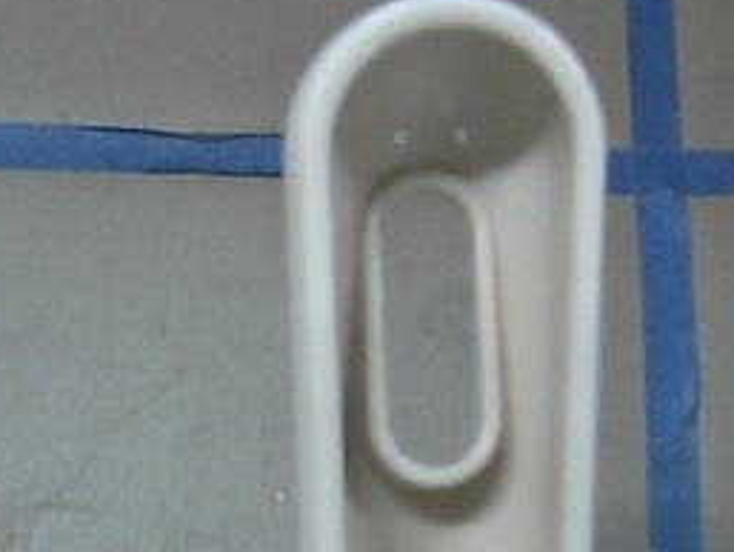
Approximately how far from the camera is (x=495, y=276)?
0.527 ft

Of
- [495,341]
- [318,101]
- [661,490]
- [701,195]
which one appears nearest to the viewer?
[318,101]

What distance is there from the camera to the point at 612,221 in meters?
0.274

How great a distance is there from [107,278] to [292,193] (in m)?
0.140

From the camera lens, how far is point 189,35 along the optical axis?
0.293 metres

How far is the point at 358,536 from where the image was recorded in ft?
0.511

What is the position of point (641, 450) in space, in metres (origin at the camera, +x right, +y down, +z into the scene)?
(0.053, 0.034, 0.255)

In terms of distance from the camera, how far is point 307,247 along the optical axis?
0.137 m

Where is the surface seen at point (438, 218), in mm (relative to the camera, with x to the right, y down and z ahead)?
(14, -11, 270)

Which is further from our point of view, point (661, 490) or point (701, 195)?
point (701, 195)

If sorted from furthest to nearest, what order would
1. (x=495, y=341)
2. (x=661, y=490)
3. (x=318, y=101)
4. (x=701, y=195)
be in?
(x=701, y=195), (x=661, y=490), (x=495, y=341), (x=318, y=101)

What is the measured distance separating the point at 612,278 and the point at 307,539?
0.474 feet

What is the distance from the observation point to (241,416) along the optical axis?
0.258 m

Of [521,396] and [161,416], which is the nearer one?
[521,396]

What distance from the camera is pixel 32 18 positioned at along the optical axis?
29.5 cm

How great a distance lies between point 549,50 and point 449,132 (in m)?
0.019

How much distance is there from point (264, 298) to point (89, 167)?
0.154 feet

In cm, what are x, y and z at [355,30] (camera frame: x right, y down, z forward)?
(-0.1, -2.5, 13.8)

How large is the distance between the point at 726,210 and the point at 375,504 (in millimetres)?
145

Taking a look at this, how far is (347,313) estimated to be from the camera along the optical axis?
14.7cm

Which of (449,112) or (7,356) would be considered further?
(7,356)

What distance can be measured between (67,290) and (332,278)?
0.464ft

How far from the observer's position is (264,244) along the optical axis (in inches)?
10.78
